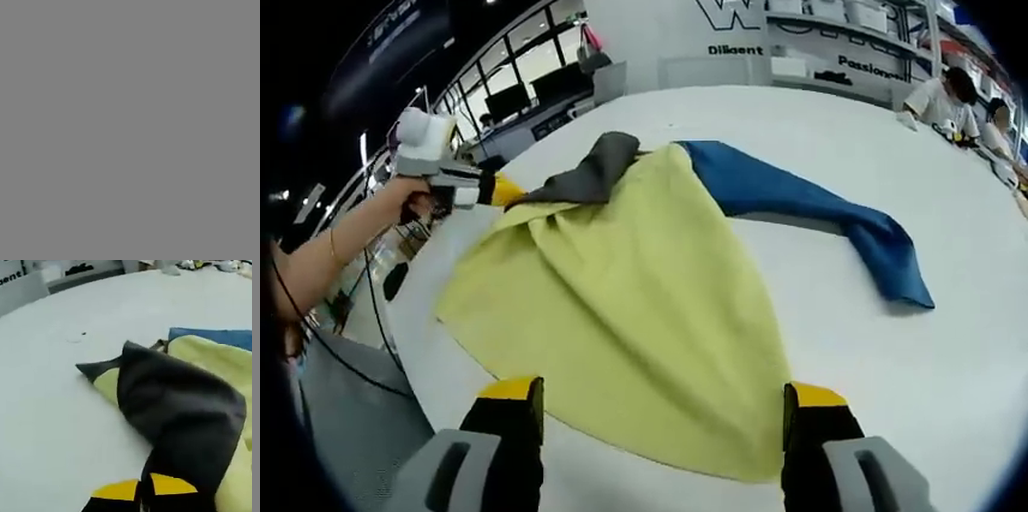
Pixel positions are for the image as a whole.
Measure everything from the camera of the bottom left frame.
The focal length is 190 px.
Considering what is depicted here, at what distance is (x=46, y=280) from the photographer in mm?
1576

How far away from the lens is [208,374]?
0.16 meters

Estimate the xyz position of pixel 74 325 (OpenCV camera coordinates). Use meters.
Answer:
(-0.120, -0.141, 0.416)

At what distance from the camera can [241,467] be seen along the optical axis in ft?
0.35

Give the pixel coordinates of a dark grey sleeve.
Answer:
(184, 410)

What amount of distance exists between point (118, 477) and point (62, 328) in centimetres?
36.7

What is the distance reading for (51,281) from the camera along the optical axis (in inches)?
62.61

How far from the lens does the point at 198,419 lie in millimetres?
133

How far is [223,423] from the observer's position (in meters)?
0.12

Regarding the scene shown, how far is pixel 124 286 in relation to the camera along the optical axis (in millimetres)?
691

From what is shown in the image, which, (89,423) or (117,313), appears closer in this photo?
(89,423)

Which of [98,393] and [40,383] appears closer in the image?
[98,393]

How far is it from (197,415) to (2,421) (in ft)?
0.78

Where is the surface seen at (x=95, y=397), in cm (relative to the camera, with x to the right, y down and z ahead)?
(-3.7, 1.4, 22.8)

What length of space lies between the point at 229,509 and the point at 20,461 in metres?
0.20

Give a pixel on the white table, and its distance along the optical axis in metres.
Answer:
(14,410), 0.228 metres

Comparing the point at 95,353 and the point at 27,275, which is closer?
the point at 95,353

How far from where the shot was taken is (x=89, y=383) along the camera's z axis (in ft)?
0.82

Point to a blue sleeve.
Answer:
(238, 339)

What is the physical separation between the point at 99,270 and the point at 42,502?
2.26m
